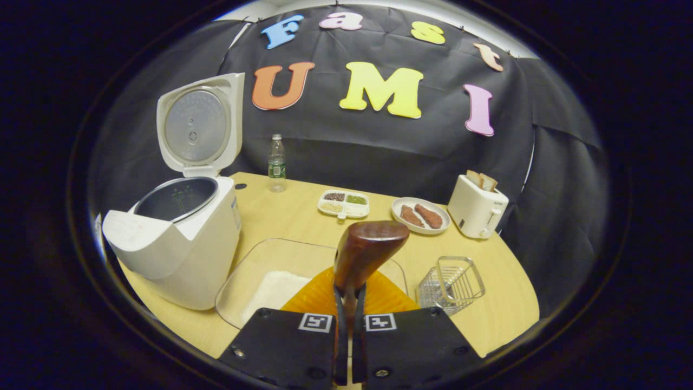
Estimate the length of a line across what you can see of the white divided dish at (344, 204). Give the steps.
True size ~ 17.1 cm
Edges: (317, 204), (369, 204)
Size in pixels = 369 - 317 = 52 px
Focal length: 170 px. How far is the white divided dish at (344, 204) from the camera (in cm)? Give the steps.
Depth = focal length * true size / size in pixels = 170 * 17.1 / 52 = 55.9 cm
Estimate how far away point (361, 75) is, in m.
0.60
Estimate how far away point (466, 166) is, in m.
0.69
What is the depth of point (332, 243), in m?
0.39
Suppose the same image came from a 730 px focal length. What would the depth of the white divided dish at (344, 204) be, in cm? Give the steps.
Depth = focal length * true size / size in pixels = 730 * 17.1 / 52 = 240.1 cm
